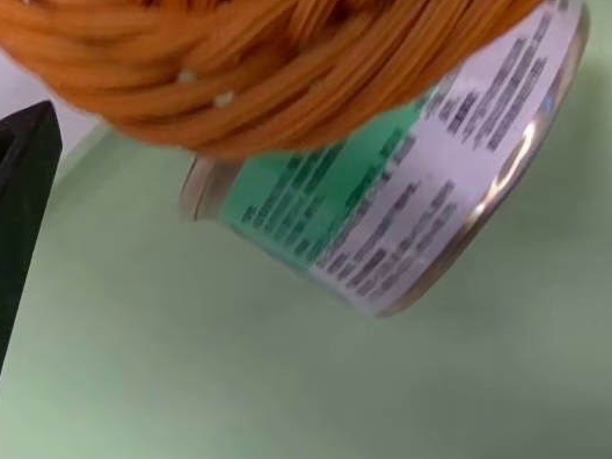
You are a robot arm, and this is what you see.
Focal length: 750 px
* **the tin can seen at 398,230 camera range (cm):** 10
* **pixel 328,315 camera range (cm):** 18
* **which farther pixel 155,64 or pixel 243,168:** pixel 243,168
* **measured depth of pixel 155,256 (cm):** 20
